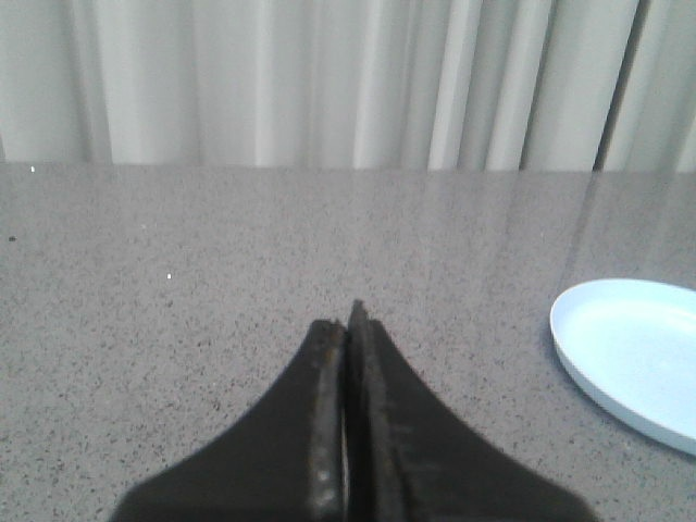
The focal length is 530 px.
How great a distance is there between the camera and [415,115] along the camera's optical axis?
72.1cm

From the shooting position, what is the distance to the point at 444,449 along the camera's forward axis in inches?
2.77

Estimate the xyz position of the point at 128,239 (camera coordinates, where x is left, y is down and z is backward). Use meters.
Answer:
(0.211, 0.003, -0.513)

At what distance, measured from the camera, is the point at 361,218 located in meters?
0.591

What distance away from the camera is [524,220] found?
0.611 metres

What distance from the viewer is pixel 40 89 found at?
2.112 feet

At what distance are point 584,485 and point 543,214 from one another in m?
0.383

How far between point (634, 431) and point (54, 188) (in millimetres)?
605

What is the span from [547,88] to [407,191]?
0.243m

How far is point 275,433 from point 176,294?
1.264 feet

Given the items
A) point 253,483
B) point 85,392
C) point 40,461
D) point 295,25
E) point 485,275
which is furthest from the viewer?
point 295,25

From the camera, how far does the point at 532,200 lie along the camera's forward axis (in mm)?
667

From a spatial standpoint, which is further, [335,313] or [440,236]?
[440,236]

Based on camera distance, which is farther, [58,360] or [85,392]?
[58,360]

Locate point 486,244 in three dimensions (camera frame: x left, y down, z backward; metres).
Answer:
(-0.142, 0.007, -0.552)

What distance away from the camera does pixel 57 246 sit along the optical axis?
494 mm

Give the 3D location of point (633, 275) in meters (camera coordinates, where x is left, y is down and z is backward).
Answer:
(-0.269, 0.037, -0.509)

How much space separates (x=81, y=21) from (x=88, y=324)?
40.8 centimetres

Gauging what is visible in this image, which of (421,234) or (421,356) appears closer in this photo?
(421,356)

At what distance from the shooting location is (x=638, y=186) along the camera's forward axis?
0.735m

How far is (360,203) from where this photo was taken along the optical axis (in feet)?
2.051

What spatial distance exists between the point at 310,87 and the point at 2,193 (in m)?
0.374

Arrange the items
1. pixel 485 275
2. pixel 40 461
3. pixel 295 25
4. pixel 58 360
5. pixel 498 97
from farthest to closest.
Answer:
1. pixel 498 97
2. pixel 295 25
3. pixel 485 275
4. pixel 58 360
5. pixel 40 461
